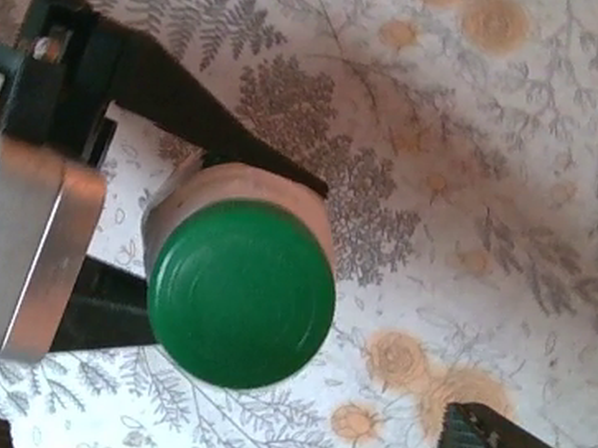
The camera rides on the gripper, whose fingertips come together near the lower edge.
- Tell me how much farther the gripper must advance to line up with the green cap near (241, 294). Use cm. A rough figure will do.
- I'd say 4cm.
